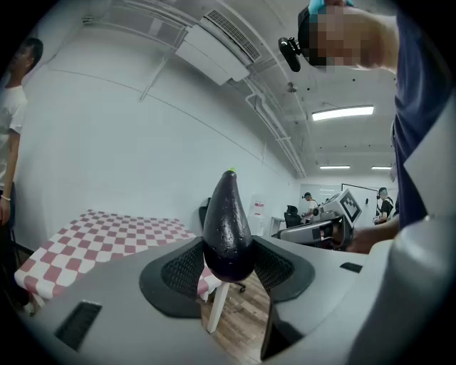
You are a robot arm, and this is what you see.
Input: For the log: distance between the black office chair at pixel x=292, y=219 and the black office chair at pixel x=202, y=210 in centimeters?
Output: 193.8 cm.
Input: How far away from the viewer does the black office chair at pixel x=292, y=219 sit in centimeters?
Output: 210.0 cm.
